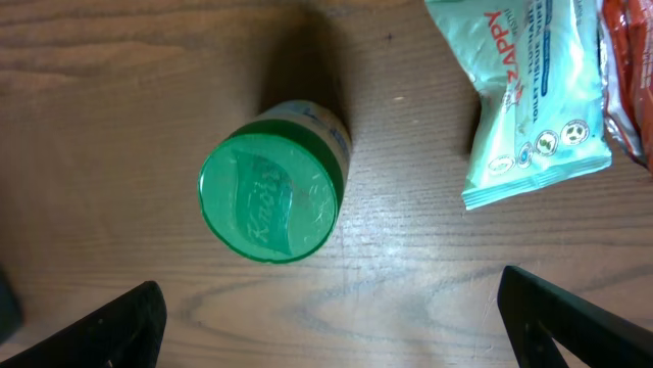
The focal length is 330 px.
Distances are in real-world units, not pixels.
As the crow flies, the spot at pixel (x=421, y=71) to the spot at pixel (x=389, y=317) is 19.0cm.
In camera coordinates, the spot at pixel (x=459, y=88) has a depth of 19.5cm.
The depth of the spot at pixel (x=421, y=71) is 19.4cm.
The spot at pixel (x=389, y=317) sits 26.8cm from the camera.
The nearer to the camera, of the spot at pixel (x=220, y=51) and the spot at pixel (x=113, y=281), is the spot at pixel (x=220, y=51).
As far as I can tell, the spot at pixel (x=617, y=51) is 16.1cm from the camera.
